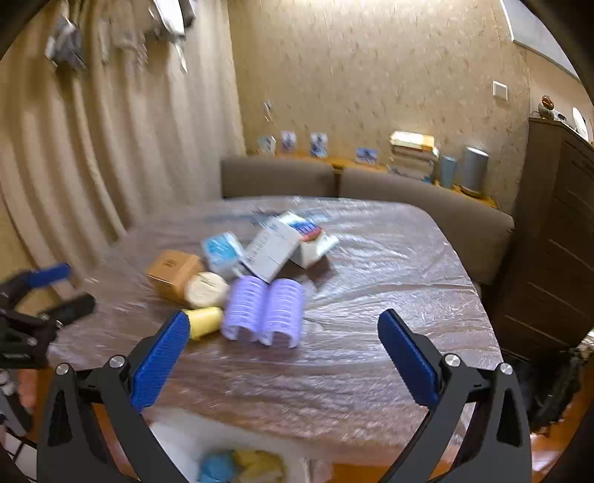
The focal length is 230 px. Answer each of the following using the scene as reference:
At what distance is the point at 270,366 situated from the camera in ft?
0.69

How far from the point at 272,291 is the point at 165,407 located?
180mm

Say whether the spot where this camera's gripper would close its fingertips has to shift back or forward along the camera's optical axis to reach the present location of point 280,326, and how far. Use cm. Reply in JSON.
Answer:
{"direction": "forward", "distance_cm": 8.6}

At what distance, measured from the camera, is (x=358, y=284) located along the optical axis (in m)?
0.29

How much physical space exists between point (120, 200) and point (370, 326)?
1.42 metres

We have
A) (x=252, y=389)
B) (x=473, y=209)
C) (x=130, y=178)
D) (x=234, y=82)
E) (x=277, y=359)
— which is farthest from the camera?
(x=234, y=82)

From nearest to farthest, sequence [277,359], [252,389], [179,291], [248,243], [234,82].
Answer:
[252,389]
[277,359]
[179,291]
[248,243]
[234,82]

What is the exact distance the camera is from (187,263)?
28.5 cm

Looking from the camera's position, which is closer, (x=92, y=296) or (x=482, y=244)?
(x=92, y=296)

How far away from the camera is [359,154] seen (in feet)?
3.97

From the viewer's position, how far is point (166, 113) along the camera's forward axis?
111.0 centimetres

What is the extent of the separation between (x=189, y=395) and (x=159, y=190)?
1.43 m

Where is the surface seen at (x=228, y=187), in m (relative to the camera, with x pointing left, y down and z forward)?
(0.442, -0.484, 1.662)

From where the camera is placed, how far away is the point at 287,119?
142.3 centimetres

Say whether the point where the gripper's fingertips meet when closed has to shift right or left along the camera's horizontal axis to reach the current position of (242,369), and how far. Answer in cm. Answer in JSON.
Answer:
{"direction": "left", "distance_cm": 4.6}

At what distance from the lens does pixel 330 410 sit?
0.17m

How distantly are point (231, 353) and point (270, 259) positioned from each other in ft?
0.43

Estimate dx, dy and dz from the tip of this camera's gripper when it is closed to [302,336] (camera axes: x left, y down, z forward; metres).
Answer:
(-0.016, 0.056, 0.105)

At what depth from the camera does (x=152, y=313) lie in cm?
27.3

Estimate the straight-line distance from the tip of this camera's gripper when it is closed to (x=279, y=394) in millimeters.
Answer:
113

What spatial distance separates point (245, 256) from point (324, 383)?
0.661ft

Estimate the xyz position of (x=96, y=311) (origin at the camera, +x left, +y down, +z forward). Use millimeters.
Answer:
(321, 102, 276)

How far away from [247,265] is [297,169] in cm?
105.8

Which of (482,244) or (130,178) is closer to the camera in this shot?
(482,244)

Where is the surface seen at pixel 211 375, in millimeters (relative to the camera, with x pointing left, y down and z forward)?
(78, 129, 203)

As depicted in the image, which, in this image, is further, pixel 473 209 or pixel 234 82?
pixel 234 82

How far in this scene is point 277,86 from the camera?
130.2 centimetres
